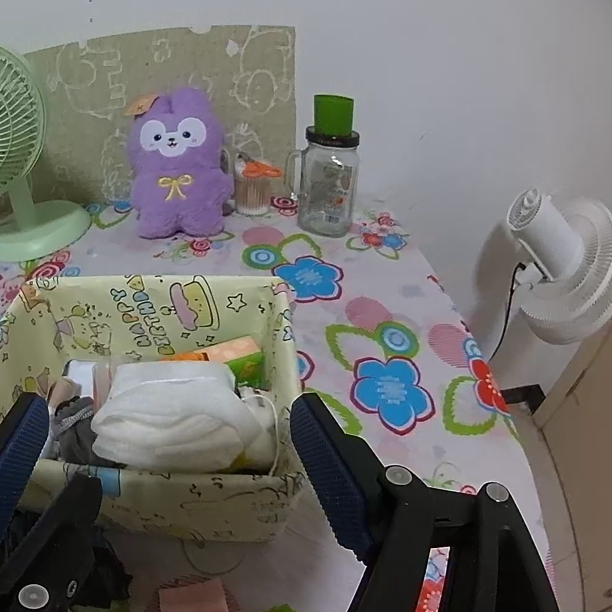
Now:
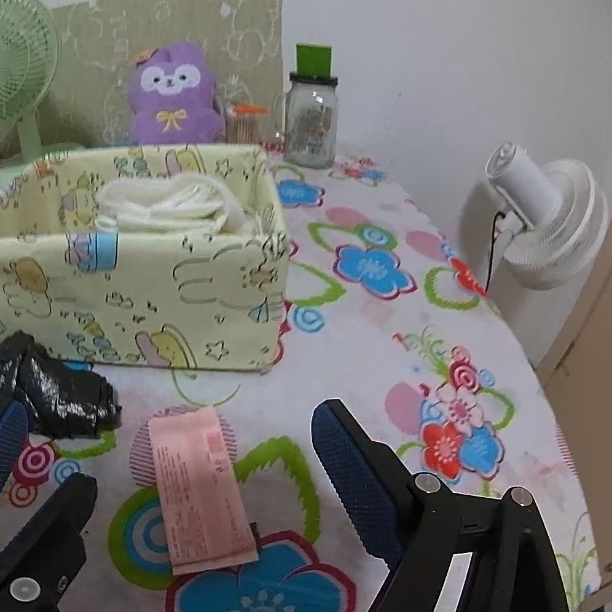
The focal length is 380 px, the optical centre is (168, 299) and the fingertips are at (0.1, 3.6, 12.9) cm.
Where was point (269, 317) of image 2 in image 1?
[278, 520]
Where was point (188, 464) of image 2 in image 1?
out of view
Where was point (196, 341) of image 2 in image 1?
[204, 529]
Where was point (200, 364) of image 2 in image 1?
[208, 538]
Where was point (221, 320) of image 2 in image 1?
[229, 522]
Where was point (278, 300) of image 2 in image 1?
[287, 512]
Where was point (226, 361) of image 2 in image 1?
[233, 538]
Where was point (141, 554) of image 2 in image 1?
out of view
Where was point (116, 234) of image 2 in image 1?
[118, 474]
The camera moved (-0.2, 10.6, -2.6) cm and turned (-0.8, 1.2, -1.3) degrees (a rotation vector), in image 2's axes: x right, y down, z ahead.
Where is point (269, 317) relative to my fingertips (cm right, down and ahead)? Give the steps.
Same point in image 1: (278, 520)
Lens distortion: too large to triangulate
Estimated depth ≈ 19.9 cm
Right of the camera = (x − centre x) × depth / focal length = (269 − 168) × 19.9 / 380 = 5.3 cm
Down from the camera = (y − centre y) × depth / focal length = (317 − 299) × 19.9 / 380 = 0.9 cm
From the fingertips = (right, down, depth) − fingertips = (5.3, 0.9, 19.9) − (0.1, 3.6, 12.9) = (5.2, -2.7, 7.0) cm
Is that point where the fingertips would close? no
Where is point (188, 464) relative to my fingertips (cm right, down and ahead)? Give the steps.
Same point in image 1: out of view, so can't triangulate
Estimated depth ≈ 18.0 cm
Right of the camera ≈ 1.0 cm
Down from the camera ≈ 8.4 cm
From the fingertips = (right, down, depth) − fingertips = (1.0, 8.4, 18.0) − (0.1, 3.6, 12.9) = (0.9, 4.8, 5.1) cm
Is that point where the fingertips would close? no
